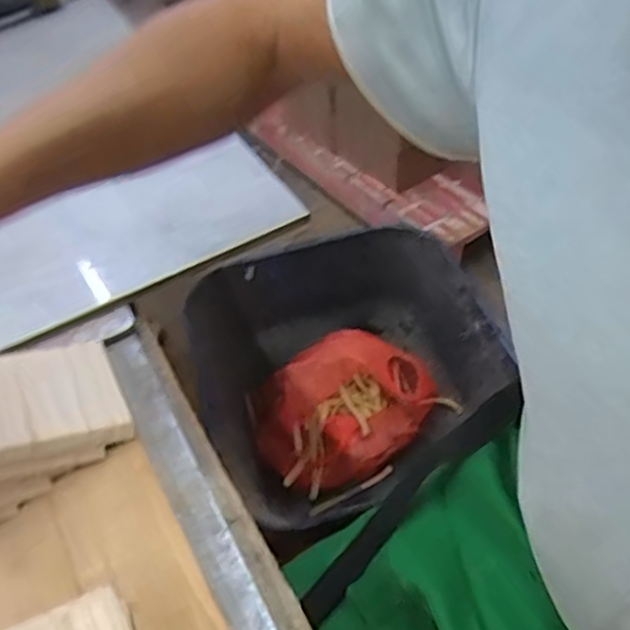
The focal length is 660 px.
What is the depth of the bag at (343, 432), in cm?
116.7
